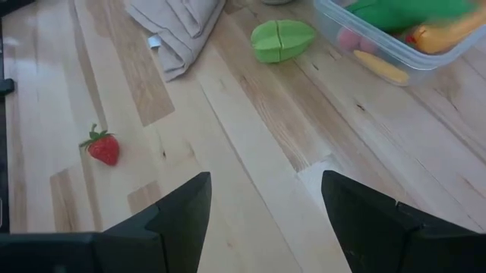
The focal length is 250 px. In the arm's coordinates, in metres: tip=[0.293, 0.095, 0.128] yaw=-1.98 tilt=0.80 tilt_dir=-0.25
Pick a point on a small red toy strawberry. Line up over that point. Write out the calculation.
Small red toy strawberry: at (102, 146)
Where the gripper would land: (278, 217)
Error right in the image ≈ -0.196 m
Error up in the image ≈ 0.078 m
Image right, in the arm's axes = (cos(yaw), sin(yaw)) = (cos(-1.98), sin(-1.98)) = (-0.398, -0.917)
Image up, in the arm's axes = (-sin(yaw), cos(yaw)) = (0.917, -0.398)
Move = error right × image right + error up × image up = -0.196 × (-0.398, -0.917) + 0.078 × (0.917, -0.398) = (0.150, 0.149) m
Goal = tip + move = (0.293, 0.095) + (0.150, 0.149) = (0.443, 0.244) m
Distance to move = √(0.150² + 0.149²) = 0.211 m
Lined up to begin with (within 0.02 m)? 0.211 ≥ 0.02, so no
